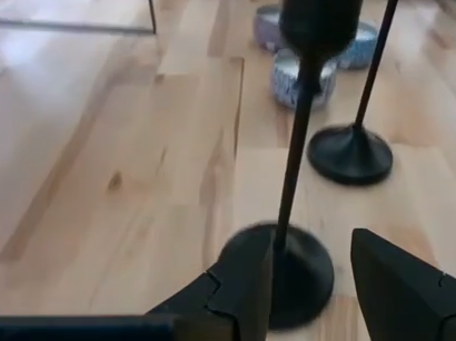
In my own camera frame, to point at the small patterned candle jar seen at x=267, y=30 I have to go up.
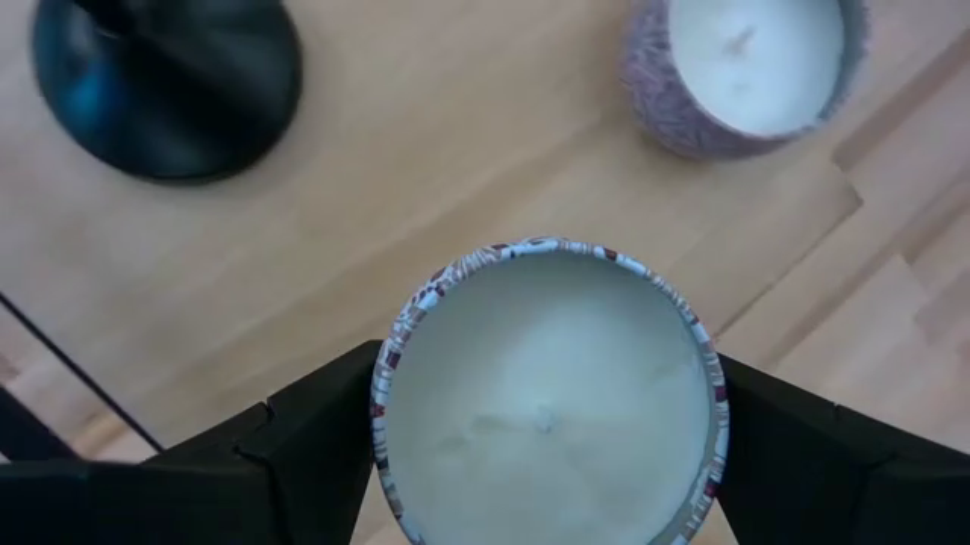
In my own camera frame, to point at the small patterned candle jar seen at x=738, y=65 I have to go up.
